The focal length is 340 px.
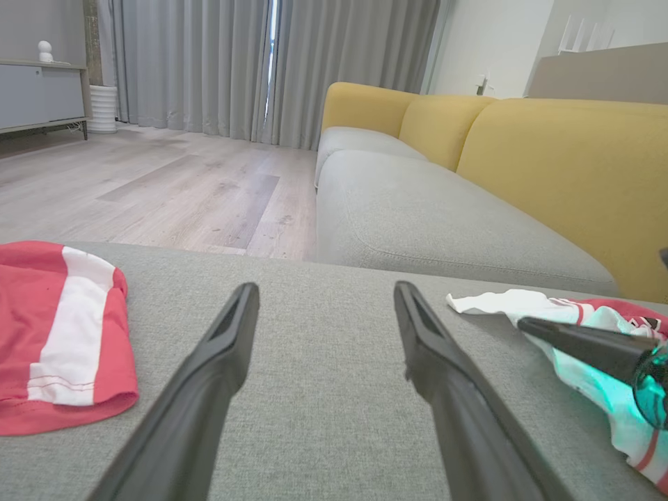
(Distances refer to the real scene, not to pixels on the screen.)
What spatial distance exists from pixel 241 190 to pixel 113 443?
183.7 cm

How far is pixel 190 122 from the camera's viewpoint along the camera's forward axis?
11.146ft

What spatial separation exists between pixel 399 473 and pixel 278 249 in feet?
3.78

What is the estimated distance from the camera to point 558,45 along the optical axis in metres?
1.60

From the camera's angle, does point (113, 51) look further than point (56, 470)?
Yes

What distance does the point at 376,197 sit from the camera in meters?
0.81

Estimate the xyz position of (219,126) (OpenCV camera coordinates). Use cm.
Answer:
(-115.1, -124.4, 343.5)

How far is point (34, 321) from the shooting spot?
225 mm

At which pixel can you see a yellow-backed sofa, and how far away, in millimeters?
[575, 160], 900 millimeters

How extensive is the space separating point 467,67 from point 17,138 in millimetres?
3101

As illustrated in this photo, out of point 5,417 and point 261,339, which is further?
point 261,339

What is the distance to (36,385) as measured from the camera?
18.5 centimetres

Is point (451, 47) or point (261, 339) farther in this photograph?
point (451, 47)

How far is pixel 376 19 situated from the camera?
10.307ft

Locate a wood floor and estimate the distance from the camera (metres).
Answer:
(122, 181), 1.732 metres

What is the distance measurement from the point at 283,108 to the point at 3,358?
353.1 cm

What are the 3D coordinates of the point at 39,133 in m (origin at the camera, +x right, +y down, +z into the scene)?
(-2.163, -0.866, 2.401)

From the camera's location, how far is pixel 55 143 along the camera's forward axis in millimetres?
2201

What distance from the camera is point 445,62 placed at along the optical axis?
2.83m
